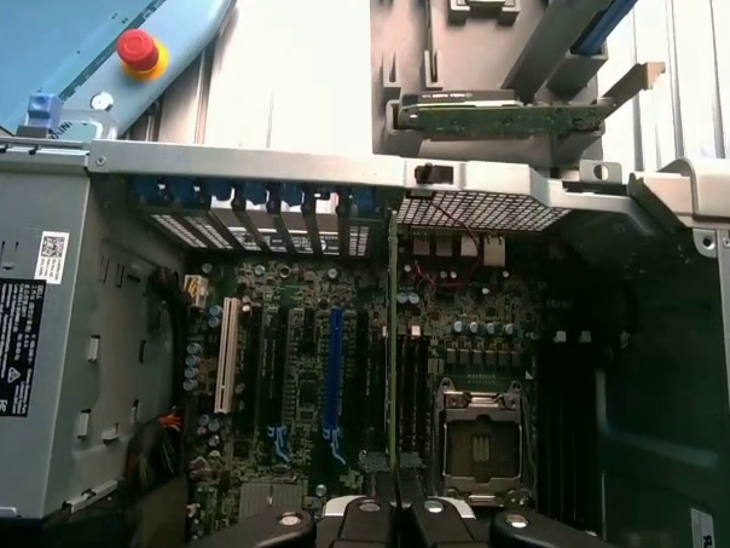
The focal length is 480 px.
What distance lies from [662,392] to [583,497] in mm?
116

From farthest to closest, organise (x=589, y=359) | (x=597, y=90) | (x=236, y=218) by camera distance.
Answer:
(x=597, y=90), (x=589, y=359), (x=236, y=218)

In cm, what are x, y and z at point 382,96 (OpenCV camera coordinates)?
(1.6, -15.9, 42.8)

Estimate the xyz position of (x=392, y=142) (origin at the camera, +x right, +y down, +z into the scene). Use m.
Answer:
(0.022, -0.109, 0.395)

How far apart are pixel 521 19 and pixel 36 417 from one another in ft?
1.594

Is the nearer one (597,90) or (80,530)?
(80,530)

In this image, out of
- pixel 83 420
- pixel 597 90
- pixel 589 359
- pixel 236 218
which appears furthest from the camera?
pixel 597 90

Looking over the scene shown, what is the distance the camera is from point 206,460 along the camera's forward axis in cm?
35.5

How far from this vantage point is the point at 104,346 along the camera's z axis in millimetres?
262

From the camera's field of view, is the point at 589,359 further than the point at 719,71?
No

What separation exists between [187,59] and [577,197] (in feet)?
1.075

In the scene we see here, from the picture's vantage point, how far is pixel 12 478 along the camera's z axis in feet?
0.699

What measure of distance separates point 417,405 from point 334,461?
76 mm

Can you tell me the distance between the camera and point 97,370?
25.6cm

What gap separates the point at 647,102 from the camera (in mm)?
451

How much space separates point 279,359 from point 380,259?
11.3 cm

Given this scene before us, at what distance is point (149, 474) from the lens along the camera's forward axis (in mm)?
291

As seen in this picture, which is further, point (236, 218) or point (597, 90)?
point (597, 90)

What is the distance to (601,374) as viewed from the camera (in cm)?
37.2

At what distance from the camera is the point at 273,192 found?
0.908 ft

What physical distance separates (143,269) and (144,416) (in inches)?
3.90

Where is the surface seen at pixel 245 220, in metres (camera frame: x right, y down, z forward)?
(-0.075, -0.033, 0.300)

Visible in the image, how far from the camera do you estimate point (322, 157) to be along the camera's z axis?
0.243m
